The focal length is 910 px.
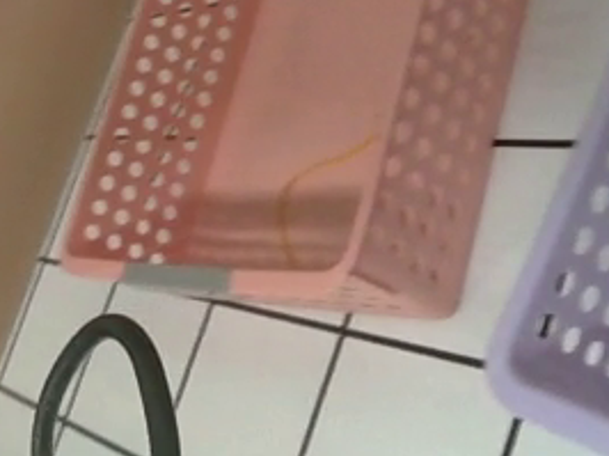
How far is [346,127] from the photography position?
49.3cm

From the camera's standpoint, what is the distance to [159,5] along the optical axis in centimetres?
53.6

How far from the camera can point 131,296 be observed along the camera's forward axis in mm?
570

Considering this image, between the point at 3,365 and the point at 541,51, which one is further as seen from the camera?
the point at 3,365

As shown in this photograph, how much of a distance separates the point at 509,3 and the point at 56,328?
0.36 m

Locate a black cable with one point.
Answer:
[101,409]

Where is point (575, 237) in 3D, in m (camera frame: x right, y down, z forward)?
(0.084, 0.003, 0.305)

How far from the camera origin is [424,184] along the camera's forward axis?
38.6cm

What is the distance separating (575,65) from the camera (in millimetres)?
420

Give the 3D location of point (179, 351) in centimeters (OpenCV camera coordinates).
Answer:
(-7.3, 7.2, 52.0)

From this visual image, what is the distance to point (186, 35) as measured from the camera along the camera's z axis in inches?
21.60

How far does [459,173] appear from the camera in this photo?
0.41 metres

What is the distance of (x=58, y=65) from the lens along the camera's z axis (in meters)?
0.75

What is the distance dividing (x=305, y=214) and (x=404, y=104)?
0.13 meters

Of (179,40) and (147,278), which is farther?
(179,40)

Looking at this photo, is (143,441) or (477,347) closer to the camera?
(477,347)

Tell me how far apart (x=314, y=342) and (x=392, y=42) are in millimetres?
163

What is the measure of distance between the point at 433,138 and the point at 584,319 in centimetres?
10.7
